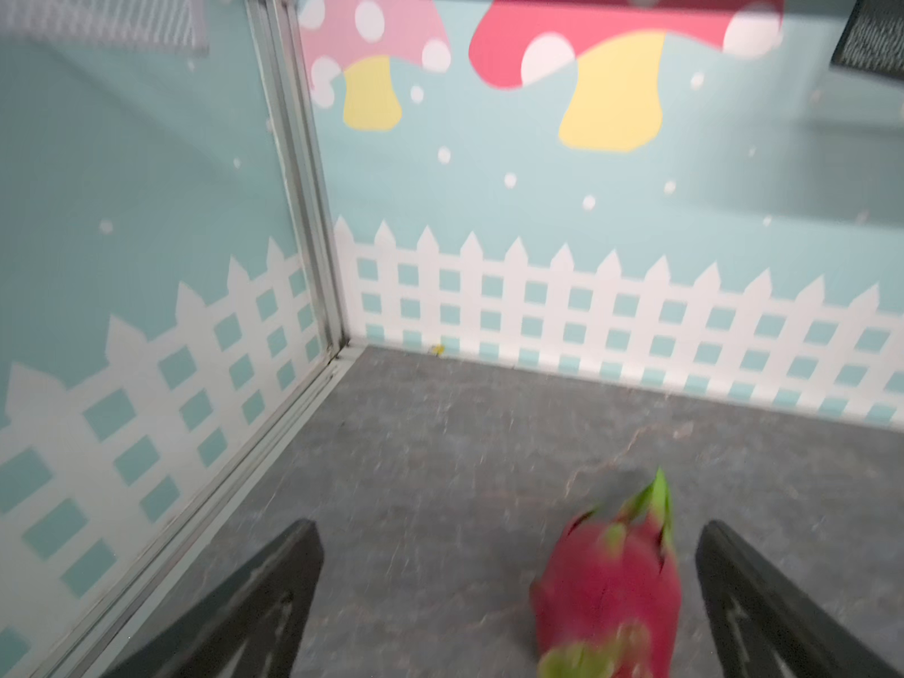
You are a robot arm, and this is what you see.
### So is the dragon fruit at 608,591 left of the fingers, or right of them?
right

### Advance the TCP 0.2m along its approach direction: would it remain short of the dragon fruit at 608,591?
nope

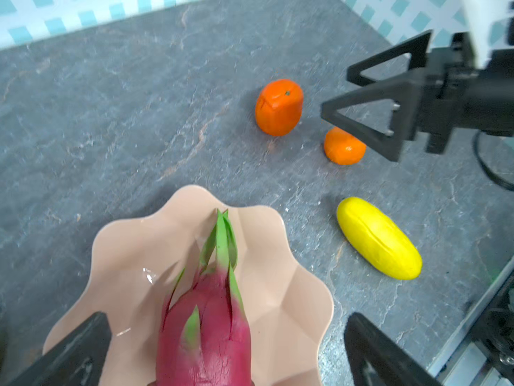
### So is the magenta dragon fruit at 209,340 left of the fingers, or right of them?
left

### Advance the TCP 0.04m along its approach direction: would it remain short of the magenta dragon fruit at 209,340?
yep

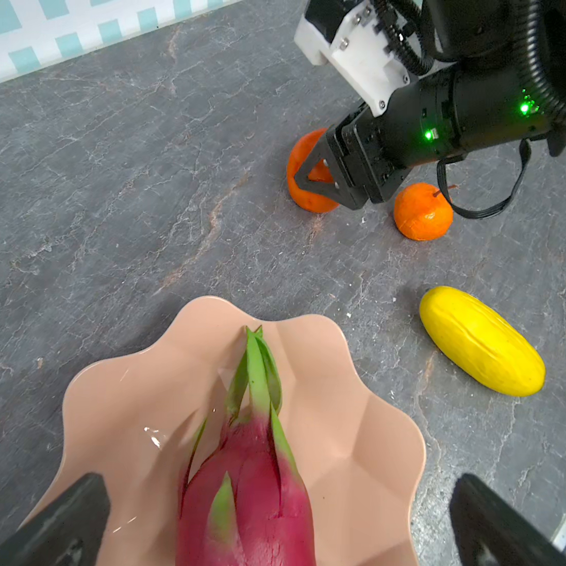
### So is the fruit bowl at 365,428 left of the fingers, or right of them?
right

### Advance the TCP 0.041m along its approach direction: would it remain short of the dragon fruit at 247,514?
yep

